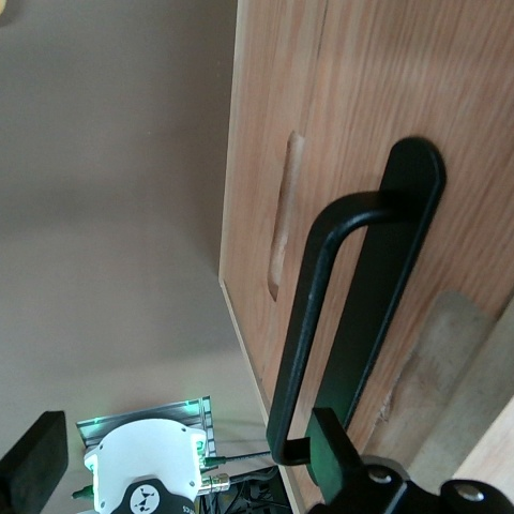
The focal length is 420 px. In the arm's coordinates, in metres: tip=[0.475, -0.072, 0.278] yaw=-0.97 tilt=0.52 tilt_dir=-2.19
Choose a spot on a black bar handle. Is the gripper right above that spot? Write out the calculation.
Black bar handle: pixel (353, 321)
Going straight down, the gripper lands at: (142, 142)
Offset right in the picture ≈ 0.080 m
Offset up in the picture ≈ 0.003 m
Picture right, in the arm's axes = (cos(yaw), sin(yaw)) = (cos(-0.97), sin(-0.97)) = (0.565, -0.825)
Picture up, in the arm's axes = (-sin(yaw), cos(yaw)) = (0.825, 0.565)
Move = offset right * picture right + offset up * picture up = 0.080 * (0.565, -0.825) + 0.003 * (0.825, 0.565) = (0.048, -0.064) m
Goal = tip + move = (0.475, -0.072) + (0.048, -0.064) = (0.523, -0.136) m
Distance to move = sqrt(0.048^2 + (-0.064)^2) = 0.080 m
Lined up (within 0.02 m)? 0.080 >= 0.02, so no
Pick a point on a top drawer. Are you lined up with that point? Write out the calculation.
Top drawer: pixel (471, 161)
Going straight down, the gripper lands at: (142, 142)
Offset right in the picture ≈ 0.090 m
Offset up in the picture ≈ 0.090 m (measured in the arm's xy plane; from this camera angle, the point appears below the landing spot)
Picture right, in the arm's axes = (cos(yaw), sin(yaw)) = (cos(-0.97), sin(-0.97)) = (0.565, -0.825)
Picture up, in the arm's axes = (-sin(yaw), cos(yaw)) = (0.825, 0.565)
Move = offset right * picture right + offset up * picture up = 0.090 * (0.565, -0.825) + 0.090 * (0.825, 0.565) = (0.125, -0.023) m
Goal = tip + move = (0.475, -0.072) + (0.125, -0.023) = (0.600, -0.095) m
Distance to move = sqrt(0.125^2 + (-0.023)^2) = 0.127 m
Lined up (within 0.02 m)? 0.127 >= 0.02, so no
